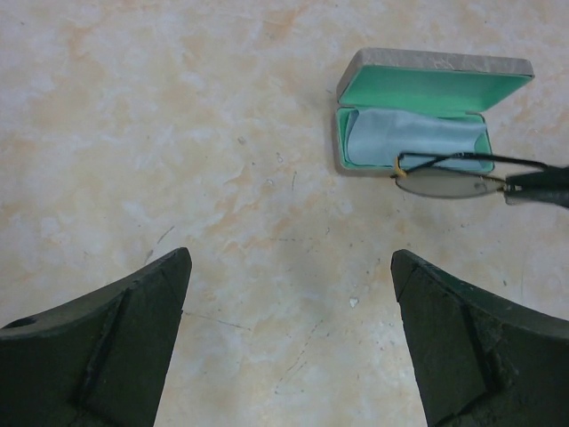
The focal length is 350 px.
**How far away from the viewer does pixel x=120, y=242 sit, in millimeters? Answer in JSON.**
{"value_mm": 283}

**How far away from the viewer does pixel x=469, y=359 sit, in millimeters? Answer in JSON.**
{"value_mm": 84}

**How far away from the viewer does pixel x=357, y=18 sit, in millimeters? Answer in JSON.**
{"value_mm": 380}

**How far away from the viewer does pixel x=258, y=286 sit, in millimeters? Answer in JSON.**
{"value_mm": 292}

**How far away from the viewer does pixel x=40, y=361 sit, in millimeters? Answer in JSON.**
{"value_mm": 62}

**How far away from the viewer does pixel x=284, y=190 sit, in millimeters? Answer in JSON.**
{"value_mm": 317}

